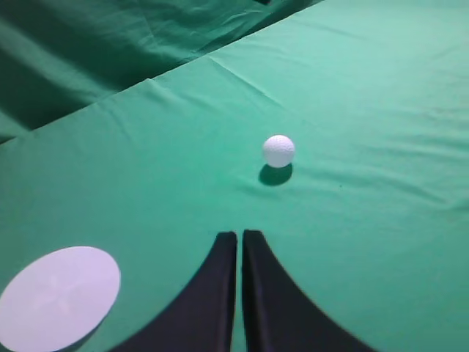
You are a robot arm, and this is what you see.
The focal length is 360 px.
(1) If x were measured rightward from the left edge, which of the round white plate at <61, 297> and the image centre would have the higher x, the object or the centre?
Solution: The centre.
(2) One statement says the round white plate at <61, 297> is right of the image centre; another says it is left. Which should be rejected, the second or the first?
Solution: The first.
